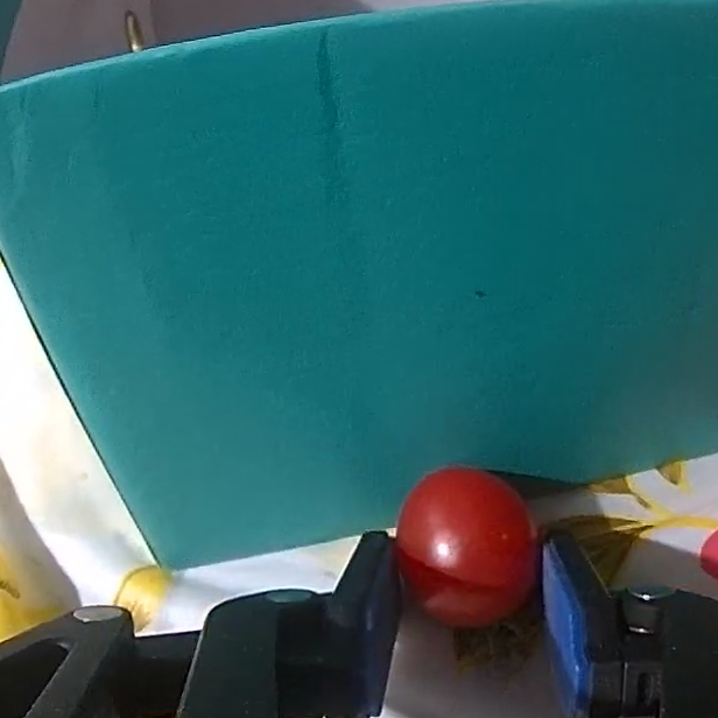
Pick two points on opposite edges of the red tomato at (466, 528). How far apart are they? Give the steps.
Real span: about 2.8 cm
Opposite edges: (466, 467), (466, 627)
Span in pixels = 627 - 467 = 160 px
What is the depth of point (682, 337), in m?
0.152
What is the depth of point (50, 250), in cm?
10.9
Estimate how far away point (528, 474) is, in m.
0.171
